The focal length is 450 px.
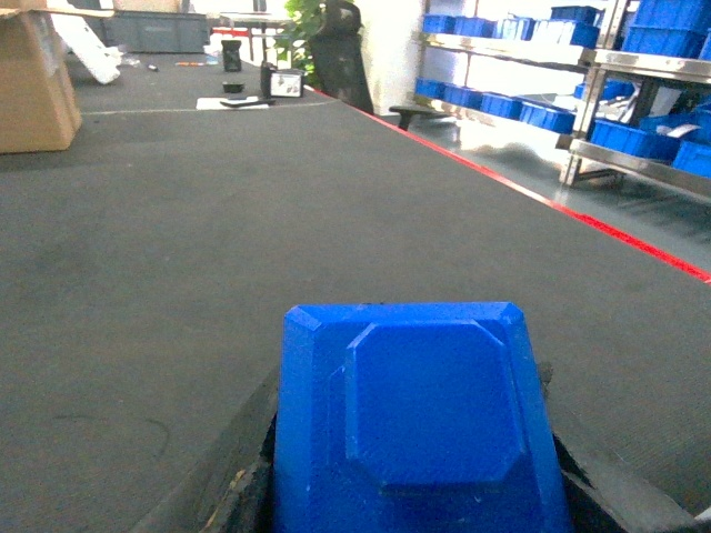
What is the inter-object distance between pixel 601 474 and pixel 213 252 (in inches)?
22.73

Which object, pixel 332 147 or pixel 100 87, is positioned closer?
pixel 332 147

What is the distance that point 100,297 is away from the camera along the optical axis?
1.611 feet

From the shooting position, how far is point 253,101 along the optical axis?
144.1cm

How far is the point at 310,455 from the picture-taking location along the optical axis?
66 mm

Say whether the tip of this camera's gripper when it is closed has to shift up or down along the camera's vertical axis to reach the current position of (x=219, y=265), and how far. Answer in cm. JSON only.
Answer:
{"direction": "up", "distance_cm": 3.7}

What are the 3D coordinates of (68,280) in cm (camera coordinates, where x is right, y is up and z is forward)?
(-34.3, -0.3, 51.5)

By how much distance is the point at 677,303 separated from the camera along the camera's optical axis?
0.534 m

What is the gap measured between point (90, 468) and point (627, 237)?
0.737m

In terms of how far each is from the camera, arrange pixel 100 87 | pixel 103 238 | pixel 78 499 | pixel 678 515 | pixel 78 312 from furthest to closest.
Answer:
pixel 100 87, pixel 103 238, pixel 78 312, pixel 78 499, pixel 678 515

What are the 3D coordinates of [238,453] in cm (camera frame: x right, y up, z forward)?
(-2.0, -2.8, 7.2)

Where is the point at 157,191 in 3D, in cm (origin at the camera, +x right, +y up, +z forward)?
(-35.6, 14.8, 76.5)

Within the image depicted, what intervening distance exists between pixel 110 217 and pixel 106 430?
431mm

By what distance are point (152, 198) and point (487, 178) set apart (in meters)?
0.626

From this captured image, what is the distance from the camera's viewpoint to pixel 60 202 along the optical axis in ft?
2.307

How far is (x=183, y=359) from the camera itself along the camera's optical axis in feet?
1.346

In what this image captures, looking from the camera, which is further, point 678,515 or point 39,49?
point 39,49

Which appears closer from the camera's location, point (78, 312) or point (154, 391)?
point (154, 391)

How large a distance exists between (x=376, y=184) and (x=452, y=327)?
79.4 cm

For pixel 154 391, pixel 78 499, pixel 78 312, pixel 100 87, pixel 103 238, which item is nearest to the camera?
pixel 78 499

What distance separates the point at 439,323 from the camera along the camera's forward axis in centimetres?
7.1

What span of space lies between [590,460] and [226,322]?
0.431 metres

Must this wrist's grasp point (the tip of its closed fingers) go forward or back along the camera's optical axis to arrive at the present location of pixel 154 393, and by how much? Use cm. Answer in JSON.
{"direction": "forward", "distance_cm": 27.2}

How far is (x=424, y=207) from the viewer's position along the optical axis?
76.2cm

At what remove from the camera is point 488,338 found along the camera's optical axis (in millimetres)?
71

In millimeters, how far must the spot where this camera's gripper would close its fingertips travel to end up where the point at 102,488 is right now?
297

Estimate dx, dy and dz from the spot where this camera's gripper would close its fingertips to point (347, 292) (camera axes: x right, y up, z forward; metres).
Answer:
(-0.030, 0.005, 0.419)
